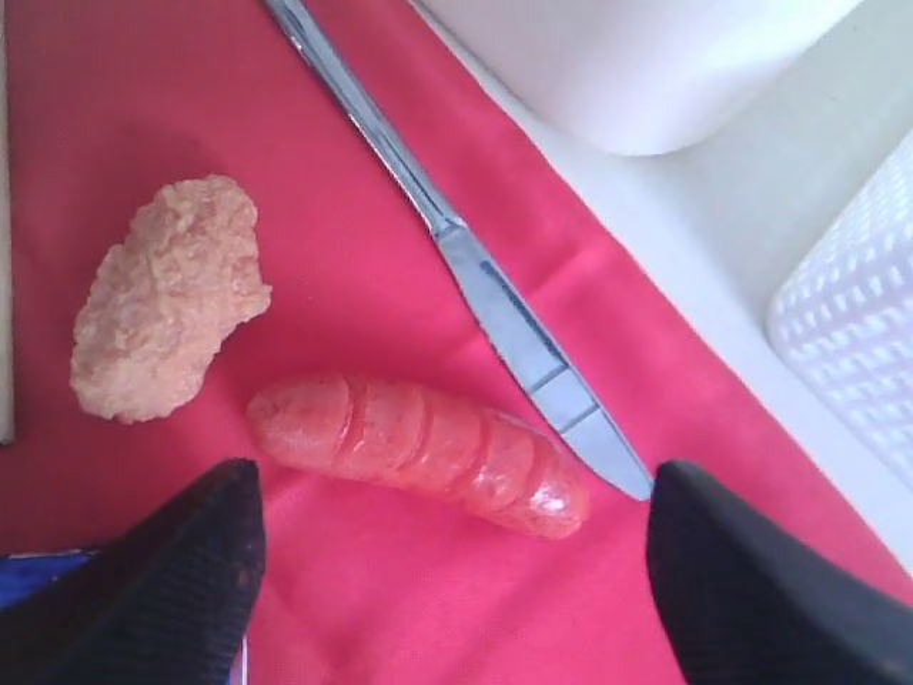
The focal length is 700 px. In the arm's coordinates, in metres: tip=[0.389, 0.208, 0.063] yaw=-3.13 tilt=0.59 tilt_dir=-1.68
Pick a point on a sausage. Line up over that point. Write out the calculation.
Sausage: at (415, 447)
Going straight down, the gripper lands at: (433, 500)
Error right in the picture ≈ -0.005 m
Error up in the picture ≈ 0.013 m
Picture right, in the arm's axes = (cos(yaw), sin(yaw)) = (cos(-3.13), sin(-3.13)) = (-1.000, -0.012)
Picture up, in the arm's axes = (-sin(yaw), cos(yaw)) = (0.012, -1.000)
Move = error right × picture right + error up × picture up = -0.005 × (-1.000, -0.012) + 0.013 × (0.012, -1.000) = (0.005, -0.013) m
New position = tip + move = (0.389, 0.208) + (0.005, -0.013) = (0.394, 0.195) m
Distance to move = √(0.005² + (-0.013)²) = 0.014 m
Already lined up (within 0.02 m)? 0.014 < 0.02, so yes
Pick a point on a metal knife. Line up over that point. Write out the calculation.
Metal knife: at (485, 306)
Going straight down, the gripper lands at: (433, 500)
Error right in the picture ≈ 0.017 m
Error up in the picture ≈ 0.057 m
Picture right, in the arm's axes = (cos(yaw), sin(yaw)) = (cos(-3.13), sin(-3.13)) = (-1.000, -0.012)
Picture up, in the arm's axes = (-sin(yaw), cos(yaw)) = (0.012, -1.000)
Move = error right × picture right + error up × picture up = 0.017 × (-1.000, -0.012) + 0.057 × (0.012, -1.000) = (-0.016, -0.057) m
New position = tip + move = (0.389, 0.208) + (-0.016, -0.057) = (0.373, 0.151) m
Distance to move = √((-0.016)² + (-0.057)²) = 0.059 m
Already lined up (within 0.02 m)? 0.059 ≥ 0.02, so no
